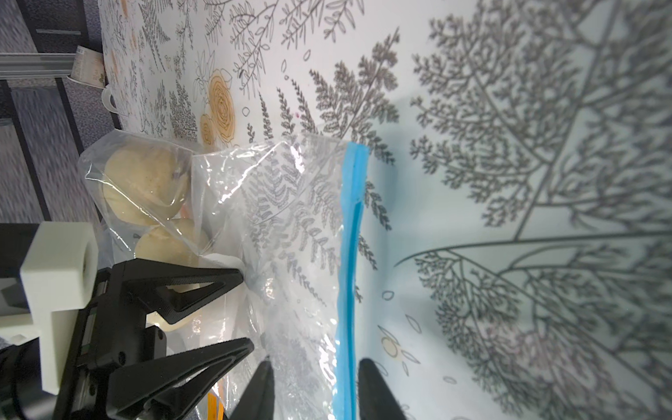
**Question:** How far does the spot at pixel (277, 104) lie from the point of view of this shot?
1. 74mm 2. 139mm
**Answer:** 2.

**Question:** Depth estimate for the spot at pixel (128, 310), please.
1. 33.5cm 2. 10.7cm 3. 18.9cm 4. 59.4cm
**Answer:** 3.

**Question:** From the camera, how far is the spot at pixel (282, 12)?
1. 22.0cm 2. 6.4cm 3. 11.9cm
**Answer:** 3.

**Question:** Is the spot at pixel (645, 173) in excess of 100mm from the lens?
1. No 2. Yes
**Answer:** 1.

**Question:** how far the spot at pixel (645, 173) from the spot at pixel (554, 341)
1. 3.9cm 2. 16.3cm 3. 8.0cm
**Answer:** 1.

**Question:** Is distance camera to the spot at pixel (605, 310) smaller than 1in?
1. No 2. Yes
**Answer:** 1.

